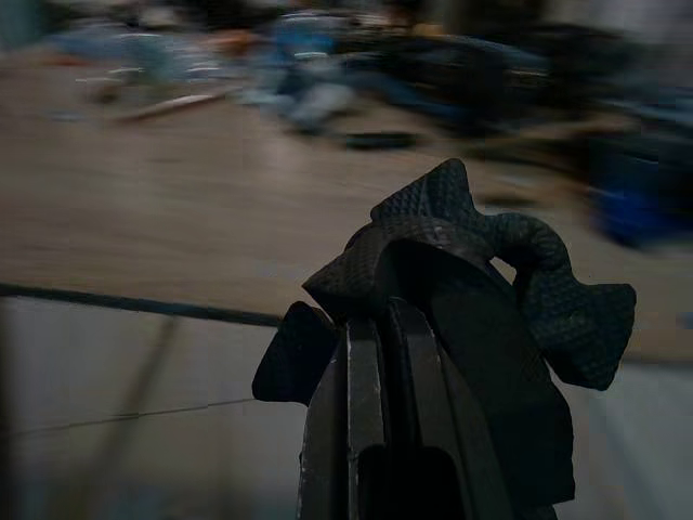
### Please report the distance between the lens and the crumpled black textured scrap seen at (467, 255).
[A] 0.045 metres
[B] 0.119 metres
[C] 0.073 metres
[B]

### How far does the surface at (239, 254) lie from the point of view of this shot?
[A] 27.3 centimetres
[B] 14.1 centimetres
[A]

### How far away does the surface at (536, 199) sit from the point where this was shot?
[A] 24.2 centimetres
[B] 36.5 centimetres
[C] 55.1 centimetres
[B]

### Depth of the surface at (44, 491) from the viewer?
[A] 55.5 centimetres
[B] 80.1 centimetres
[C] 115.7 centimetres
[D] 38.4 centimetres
[B]

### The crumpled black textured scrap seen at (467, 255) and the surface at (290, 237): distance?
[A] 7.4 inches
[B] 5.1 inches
[A]

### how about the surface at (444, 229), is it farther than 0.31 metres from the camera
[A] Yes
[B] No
[B]

